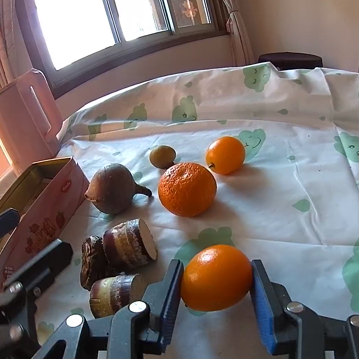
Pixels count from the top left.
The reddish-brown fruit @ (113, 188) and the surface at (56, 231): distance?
Around 98 millimeters.
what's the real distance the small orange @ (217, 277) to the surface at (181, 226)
Roughly 80 millimeters.
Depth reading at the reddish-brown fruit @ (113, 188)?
185 millimeters from the camera.
